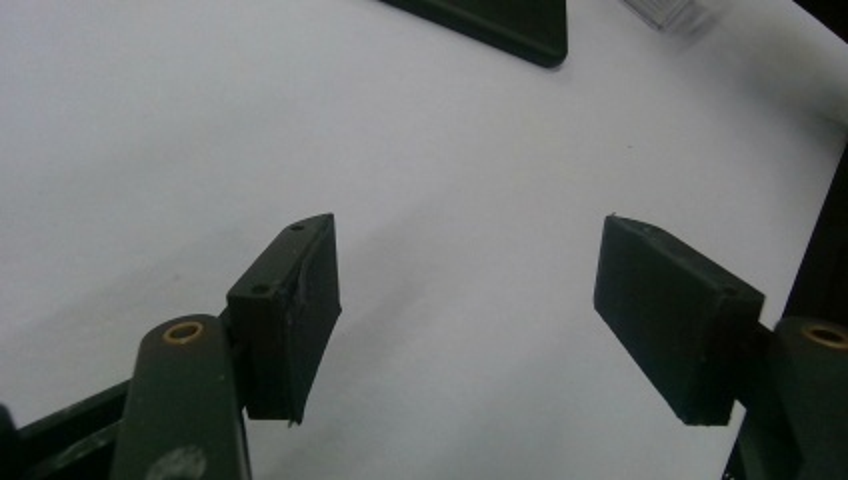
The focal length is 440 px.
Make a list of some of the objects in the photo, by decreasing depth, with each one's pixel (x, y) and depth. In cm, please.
- black flat plastic object: [677, 313], 9.8 cm
- black flat plastic object: [285, 311], 8.6 cm

